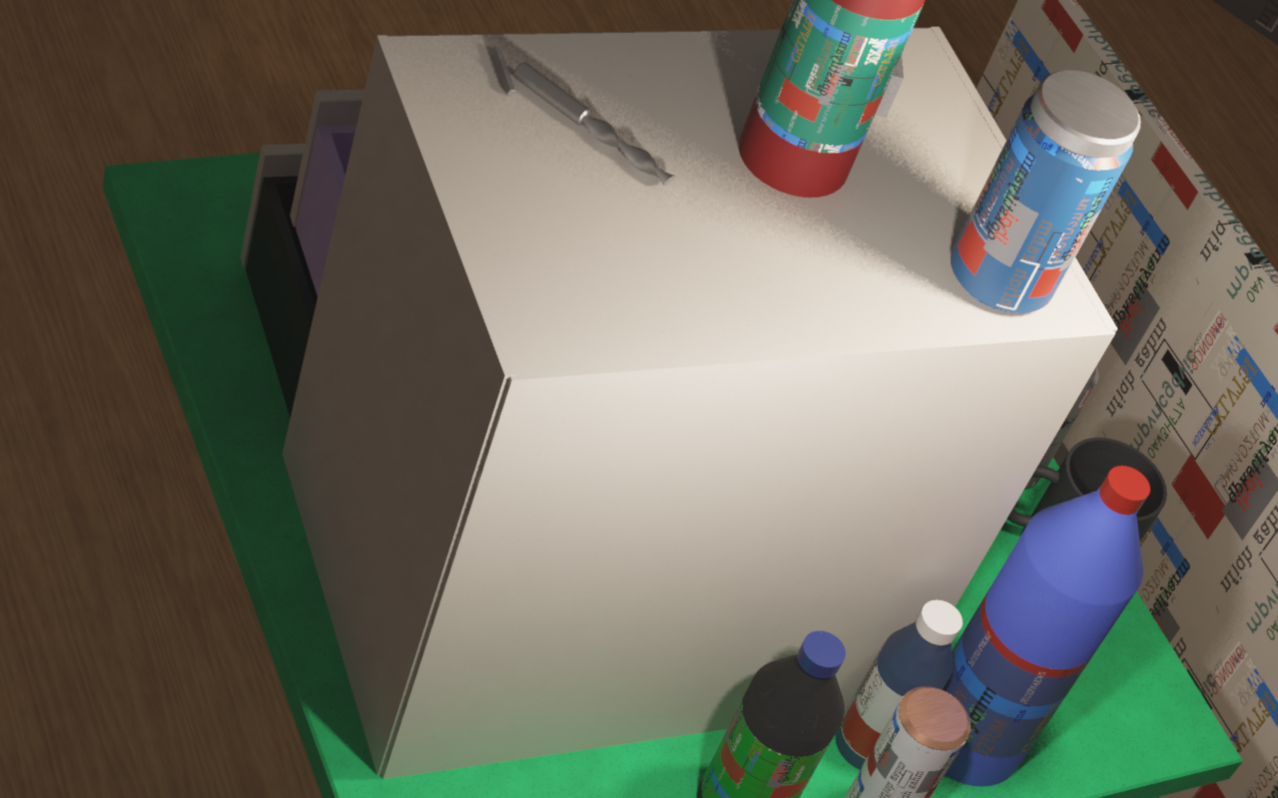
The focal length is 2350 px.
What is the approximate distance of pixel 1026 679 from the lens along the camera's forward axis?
5.529ft

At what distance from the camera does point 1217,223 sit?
2.086 meters

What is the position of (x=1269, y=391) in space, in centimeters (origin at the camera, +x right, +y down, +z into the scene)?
(55.0, -0.7, 205.3)

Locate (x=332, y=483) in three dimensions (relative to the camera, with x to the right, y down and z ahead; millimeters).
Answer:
(-221, 61, 1702)

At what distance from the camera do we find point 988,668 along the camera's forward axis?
1.699m

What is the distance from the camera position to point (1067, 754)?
71.95 inches

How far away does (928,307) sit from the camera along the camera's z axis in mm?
1487

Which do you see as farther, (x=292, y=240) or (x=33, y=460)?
(x=33, y=460)

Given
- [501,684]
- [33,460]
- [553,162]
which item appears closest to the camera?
[553,162]

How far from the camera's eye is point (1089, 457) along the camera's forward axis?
193.9cm

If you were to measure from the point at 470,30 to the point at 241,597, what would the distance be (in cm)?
115.4

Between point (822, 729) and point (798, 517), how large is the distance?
0.151 meters

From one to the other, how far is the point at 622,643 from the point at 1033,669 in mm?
299

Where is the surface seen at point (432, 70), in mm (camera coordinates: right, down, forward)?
(-133, -212, 1518)

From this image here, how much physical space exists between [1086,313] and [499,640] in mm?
441

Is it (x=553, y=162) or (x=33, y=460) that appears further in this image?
(x=33, y=460)

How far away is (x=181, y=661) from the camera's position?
8.824 ft

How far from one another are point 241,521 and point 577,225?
1.502 feet

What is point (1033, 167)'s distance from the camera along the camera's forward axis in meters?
1.419

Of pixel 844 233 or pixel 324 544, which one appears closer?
pixel 844 233

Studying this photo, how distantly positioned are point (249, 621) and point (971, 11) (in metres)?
1.819

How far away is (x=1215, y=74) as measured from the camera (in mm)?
4015

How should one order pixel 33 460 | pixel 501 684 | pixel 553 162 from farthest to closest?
pixel 33 460, pixel 501 684, pixel 553 162
